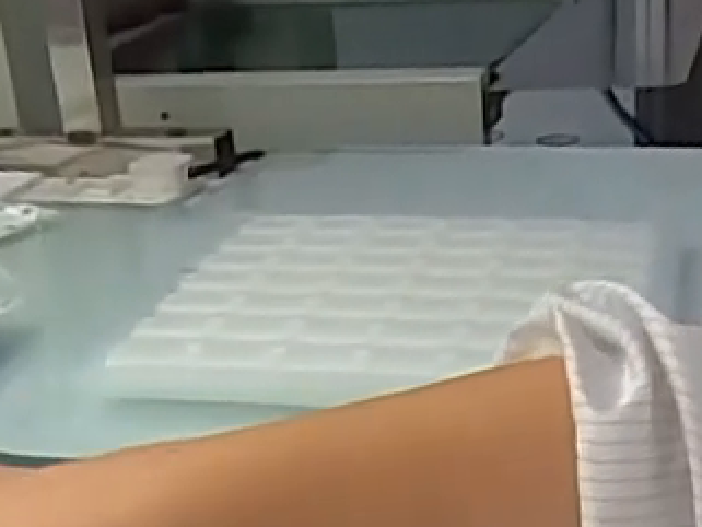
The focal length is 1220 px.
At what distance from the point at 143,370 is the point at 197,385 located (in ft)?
0.100

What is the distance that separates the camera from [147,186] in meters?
1.001

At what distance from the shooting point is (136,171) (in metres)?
1.031

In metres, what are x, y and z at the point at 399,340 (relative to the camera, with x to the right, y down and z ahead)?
(0.024, 0.038, 0.600)

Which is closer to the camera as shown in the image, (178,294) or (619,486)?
(619,486)

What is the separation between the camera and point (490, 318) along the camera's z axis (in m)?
0.613

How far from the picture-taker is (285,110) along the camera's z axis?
1.210 metres

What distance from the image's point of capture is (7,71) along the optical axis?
1237 millimetres

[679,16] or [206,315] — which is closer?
[206,315]

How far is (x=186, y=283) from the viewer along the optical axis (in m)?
0.689

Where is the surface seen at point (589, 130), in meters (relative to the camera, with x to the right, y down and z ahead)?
(0.372, -0.208, 1.906)

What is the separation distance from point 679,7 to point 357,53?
1.638ft

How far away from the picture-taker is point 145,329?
2.096ft

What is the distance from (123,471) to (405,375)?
10.17 inches

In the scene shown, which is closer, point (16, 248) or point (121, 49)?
point (16, 248)

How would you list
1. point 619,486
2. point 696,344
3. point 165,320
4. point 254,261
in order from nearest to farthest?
point 619,486, point 696,344, point 165,320, point 254,261

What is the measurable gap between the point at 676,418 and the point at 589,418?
33mm

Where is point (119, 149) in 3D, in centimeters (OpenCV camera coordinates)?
(-20.8, -10.2, 111.0)

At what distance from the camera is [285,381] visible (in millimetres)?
584

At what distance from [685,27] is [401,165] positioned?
0.983 m

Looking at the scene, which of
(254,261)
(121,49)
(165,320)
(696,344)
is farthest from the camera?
(121,49)

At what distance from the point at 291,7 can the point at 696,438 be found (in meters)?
1.620

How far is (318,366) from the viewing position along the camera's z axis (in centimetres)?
58.2
